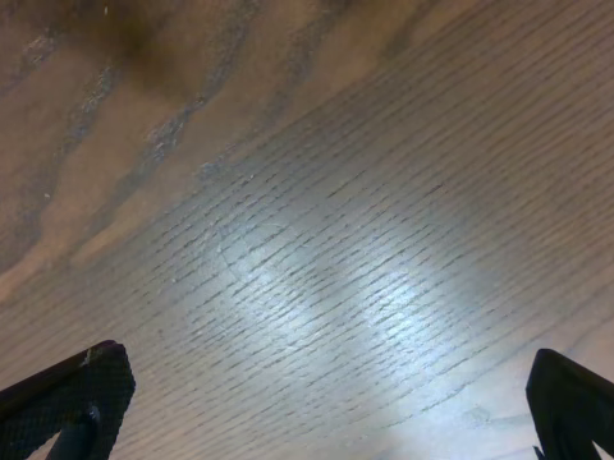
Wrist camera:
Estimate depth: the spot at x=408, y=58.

14.1 centimetres.

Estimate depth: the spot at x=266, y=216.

16.6 centimetres.

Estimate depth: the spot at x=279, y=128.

15.0 centimetres.

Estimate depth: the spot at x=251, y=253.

17.3 centimetres.

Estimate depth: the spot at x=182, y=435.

21.9 centimetres.

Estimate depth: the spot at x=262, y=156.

15.5 centimetres.

